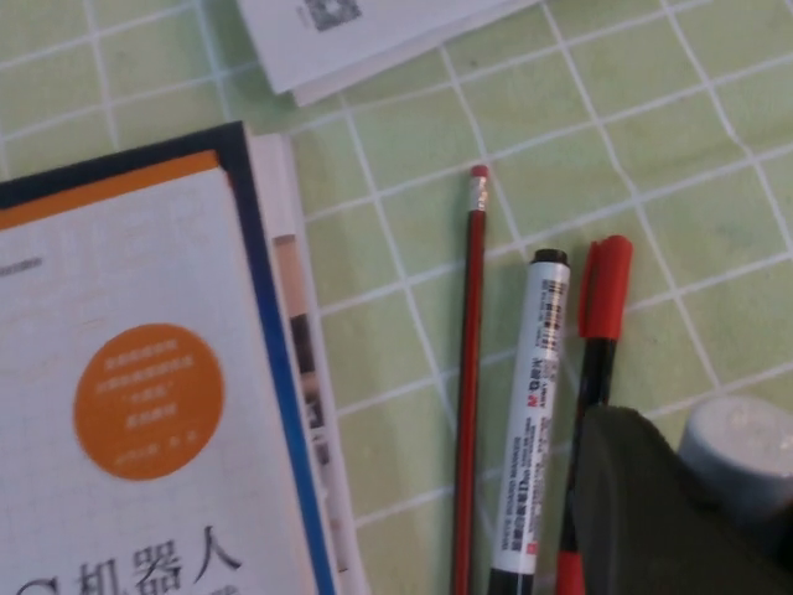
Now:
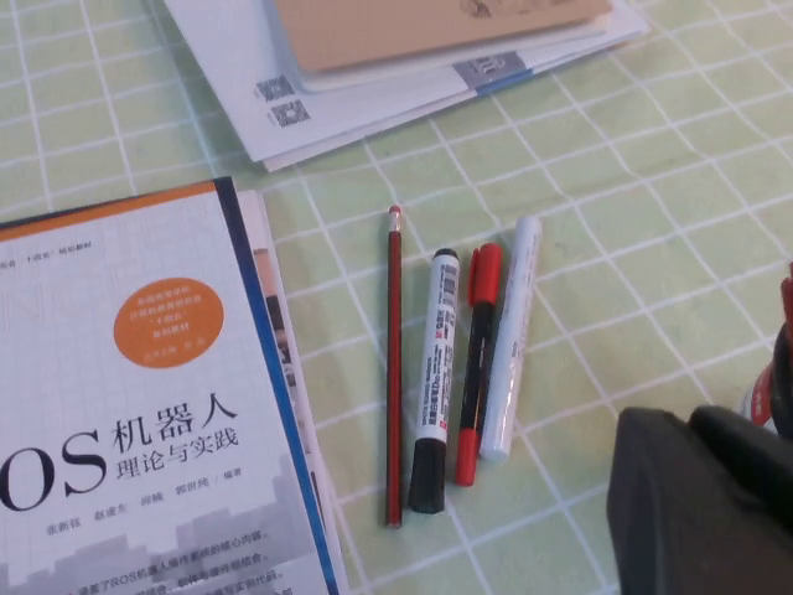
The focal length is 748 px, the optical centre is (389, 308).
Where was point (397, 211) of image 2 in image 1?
[482, 175]
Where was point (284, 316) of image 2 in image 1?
[316, 350]
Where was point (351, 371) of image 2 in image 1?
[407, 437]
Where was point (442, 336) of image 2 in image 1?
[538, 403]
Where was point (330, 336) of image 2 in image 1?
[380, 380]
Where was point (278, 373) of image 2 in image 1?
[301, 485]
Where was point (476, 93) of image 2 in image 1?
out of view
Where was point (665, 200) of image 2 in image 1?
out of view
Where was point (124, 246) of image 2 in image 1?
[87, 264]
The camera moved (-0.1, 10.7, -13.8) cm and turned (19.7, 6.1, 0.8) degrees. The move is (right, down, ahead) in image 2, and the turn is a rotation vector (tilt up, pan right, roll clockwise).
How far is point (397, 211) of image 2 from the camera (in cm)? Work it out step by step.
Same point in image 1: (482, 175)
Lens distortion: small
With the camera's turn undone = (482, 175) rotated by (-19.7, -6.1, -0.8) degrees = (401, 434)
Shift in y = 434 − 211 = 223 px
Pixels from centre = 434 − 308 = 126 px
Depth = (focal length × move down − pixels from centre × move ahead) ÷ shift = (748 × 10.7 − 126 × (-13.8)) ÷ 223 = (8003.6 − (-1738.8)) ÷ 223 = 9742.4 ÷ 223 = 43.7 cm
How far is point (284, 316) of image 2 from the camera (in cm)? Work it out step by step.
Same point in image 1: (316, 350)
Lens distortion: small
With the camera's turn undone = (316, 350) rotated by (-19.7, -6.1, -0.8) degrees = (226, 629)
Shift in y = 629 − 316 = 313 px
Pixels from centre = 629 − 308 = 321 px
Depth = (focal length × move down − pixels from centre × move ahead) ÷ shift = (748 × 10.7 − 321 × (-13.8)) ÷ 313 = (8003.6 − (-4429.8)) ÷ 313 = 12433.4 ÷ 313 = 39.7 cm
